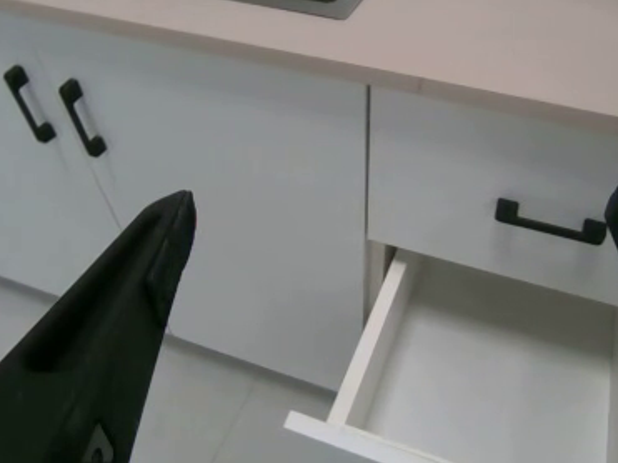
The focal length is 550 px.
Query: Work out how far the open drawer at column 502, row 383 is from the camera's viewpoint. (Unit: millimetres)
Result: The depth is 679 mm.
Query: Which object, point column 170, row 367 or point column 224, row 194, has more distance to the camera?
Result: Point column 170, row 367 is further away.
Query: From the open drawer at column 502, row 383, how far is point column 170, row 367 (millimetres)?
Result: 655 mm or so.
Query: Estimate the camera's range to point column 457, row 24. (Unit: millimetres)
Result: 501 mm or so.
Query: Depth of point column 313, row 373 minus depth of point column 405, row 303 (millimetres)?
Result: 179 mm more distance.
